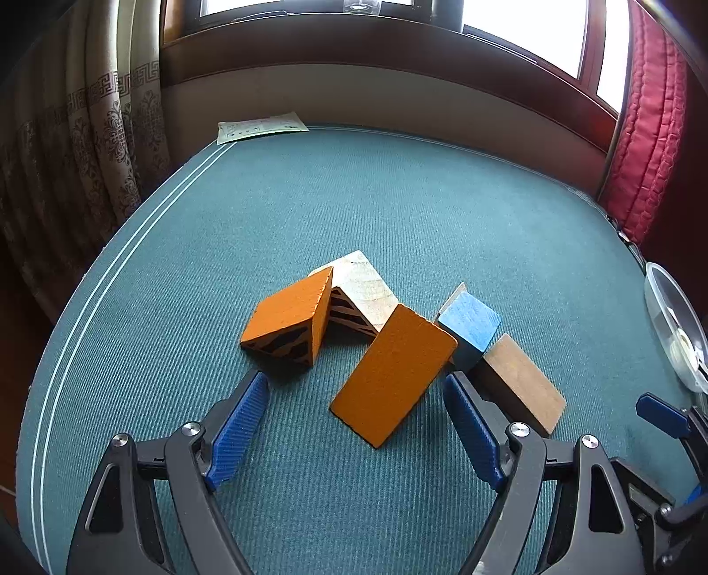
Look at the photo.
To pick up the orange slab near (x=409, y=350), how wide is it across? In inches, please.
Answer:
Looks like 1.2 inches.
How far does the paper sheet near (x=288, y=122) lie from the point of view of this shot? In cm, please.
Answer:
The paper sheet near (x=288, y=122) sits about 38.5 centimetres away.
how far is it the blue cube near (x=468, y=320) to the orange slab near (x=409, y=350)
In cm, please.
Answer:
Best guess: 4.1 centimetres.
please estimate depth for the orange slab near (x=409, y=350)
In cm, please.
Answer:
10.6 centimetres or so.
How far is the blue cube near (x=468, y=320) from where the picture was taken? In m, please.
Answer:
0.126 metres from the camera.
